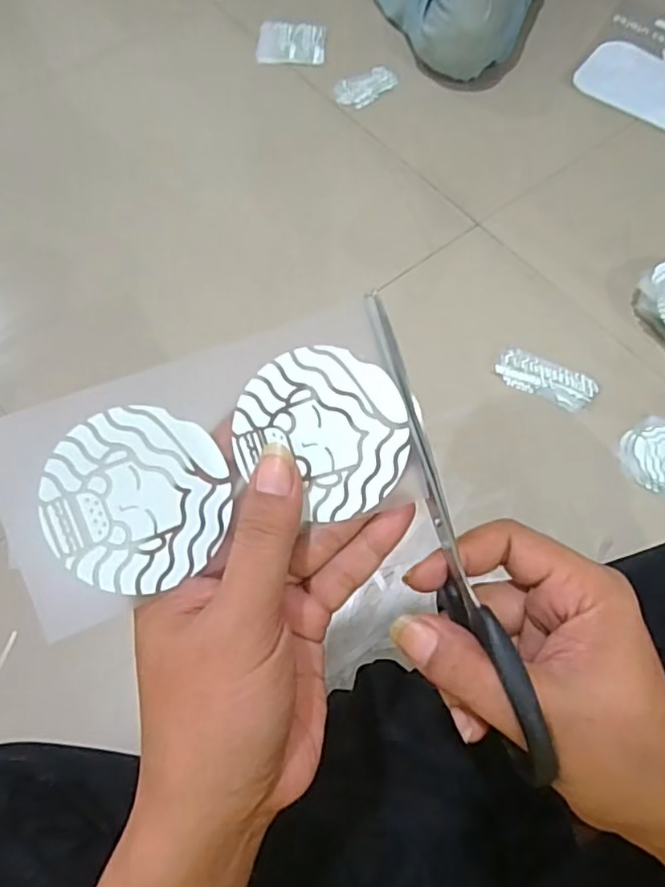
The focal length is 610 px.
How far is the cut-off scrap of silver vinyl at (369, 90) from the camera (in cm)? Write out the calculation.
Opposite edges: (334, 100), (396, 76)
Physical size ≈ 9.7 cm
Apparent size = √((396 − 334)² + (100 − 76)²) = 66 px
Depth = focal length × physical size / apparent size = 610 × 9.7 / 66 = 89.7 cm
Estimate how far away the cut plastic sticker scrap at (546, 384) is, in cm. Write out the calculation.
Opposite edges: (498, 358), (594, 398)
Physical size ≈ 11.8 cm
Apparent size = √((594 − 498)² + (398 − 358)²) = 104 px
Depth = focal length × physical size / apparent size = 610 × 11.8 / 104 = 69.2 cm
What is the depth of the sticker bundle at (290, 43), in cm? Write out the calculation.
Opposite edges: (257, 43), (325, 45)
Physical size ≈ 10.5 cm
Apparent size = √((325 − 257)² + (45 − 43)²) = 68 px
Depth = focal length × physical size / apparent size = 610 × 10.5 / 68 = 94.2 cm
